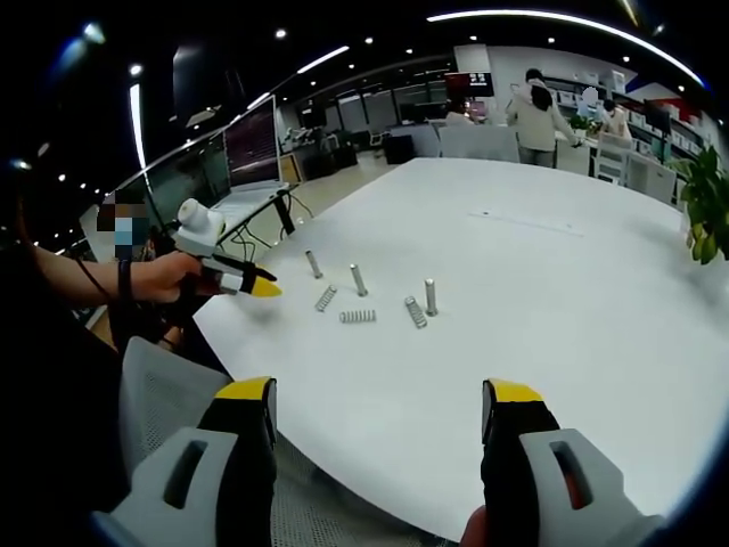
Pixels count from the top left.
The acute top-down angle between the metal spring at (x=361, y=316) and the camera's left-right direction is 11°.
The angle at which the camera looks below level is 36°.
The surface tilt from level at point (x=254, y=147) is 77°.
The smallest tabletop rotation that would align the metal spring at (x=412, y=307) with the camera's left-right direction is 78°.
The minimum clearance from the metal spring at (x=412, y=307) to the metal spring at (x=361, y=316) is 45 mm.
